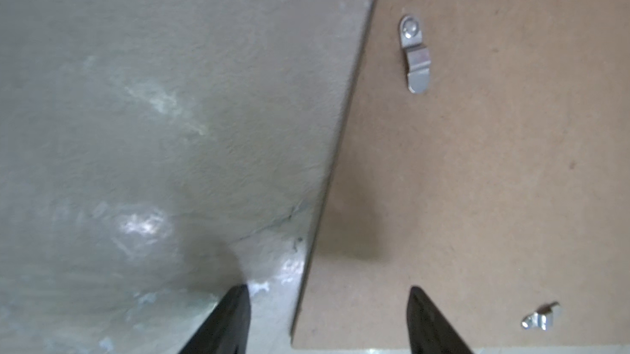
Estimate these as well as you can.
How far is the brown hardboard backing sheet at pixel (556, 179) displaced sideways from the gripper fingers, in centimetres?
10.2 centimetres to the right.
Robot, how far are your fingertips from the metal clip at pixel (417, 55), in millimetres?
Approx. 83 millimetres.
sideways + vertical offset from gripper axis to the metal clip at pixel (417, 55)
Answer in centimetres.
3.1 centimetres to the right; 6.9 centimetres up.
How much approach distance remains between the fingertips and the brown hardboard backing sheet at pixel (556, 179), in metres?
Approx. 0.041 metres.
